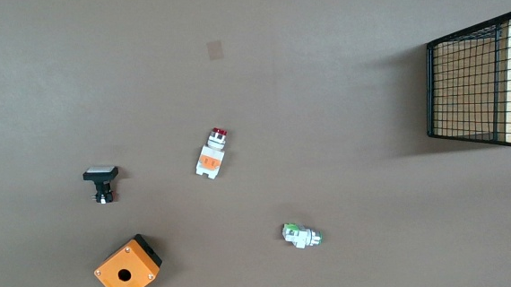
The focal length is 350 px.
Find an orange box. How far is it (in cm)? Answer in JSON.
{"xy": [133, 266], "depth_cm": 56.6}
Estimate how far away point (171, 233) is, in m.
0.622
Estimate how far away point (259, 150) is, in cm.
59.7
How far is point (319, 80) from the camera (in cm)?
57.8
